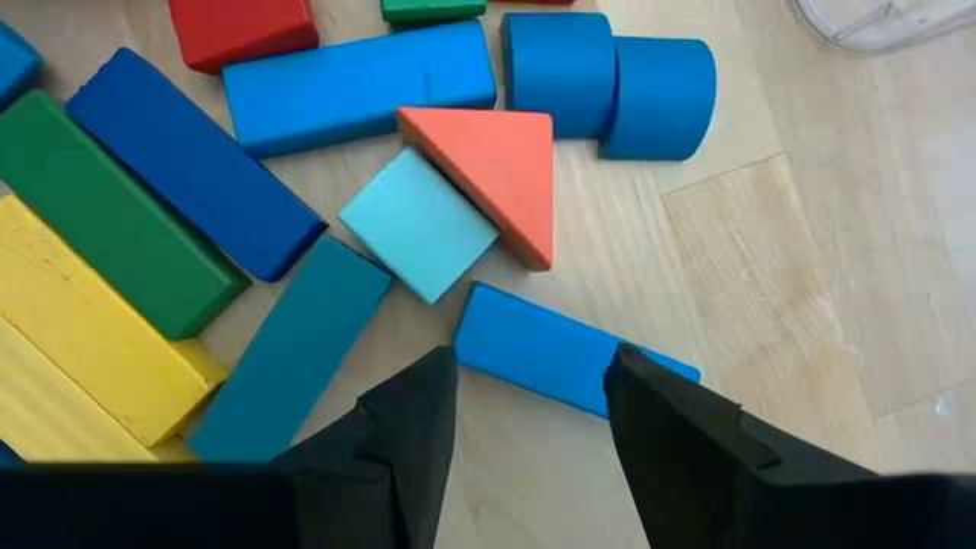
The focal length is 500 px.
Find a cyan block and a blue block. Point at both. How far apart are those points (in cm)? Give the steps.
Cyan block: pixel (420, 229), depth ≈ 14.1 cm
Blue block: pixel (568, 354), depth ≈ 14.7 cm
Gap in the image plane ≈ 5.6 cm
Depth gap = 14.7 - 14.1 = 0.6 cm
Straight-line distance = √(gap in the image plane² + depth gap²) = √(5.6² + 0.6²) = 5.6 cm
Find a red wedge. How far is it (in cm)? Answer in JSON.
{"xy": [496, 168], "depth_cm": 13.2}
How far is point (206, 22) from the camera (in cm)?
13.6
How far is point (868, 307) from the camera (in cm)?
17.2
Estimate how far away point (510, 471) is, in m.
0.161
